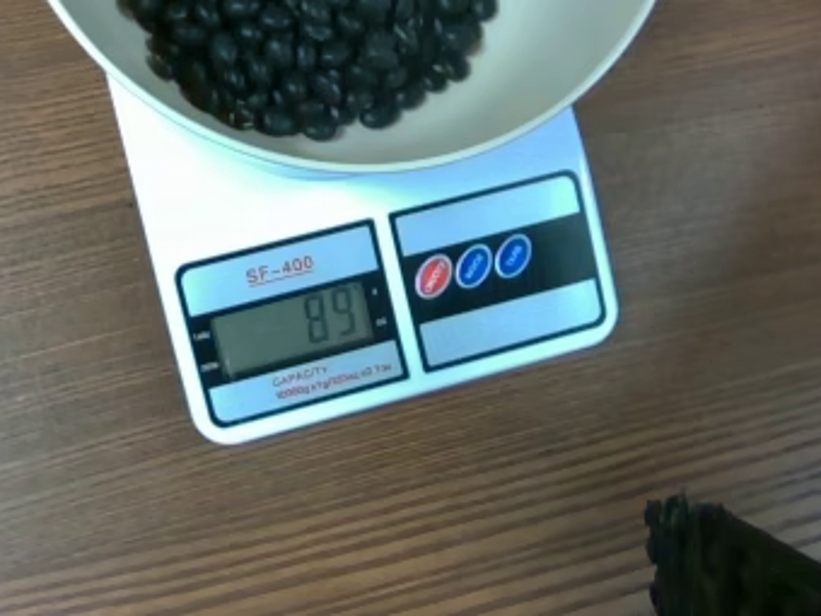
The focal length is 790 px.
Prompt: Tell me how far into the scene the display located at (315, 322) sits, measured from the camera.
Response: around 26.1 cm

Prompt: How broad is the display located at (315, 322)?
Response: around 2.0 cm

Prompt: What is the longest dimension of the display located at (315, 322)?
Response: around 5.1 cm

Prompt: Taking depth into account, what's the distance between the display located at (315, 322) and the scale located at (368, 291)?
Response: around 2.1 cm

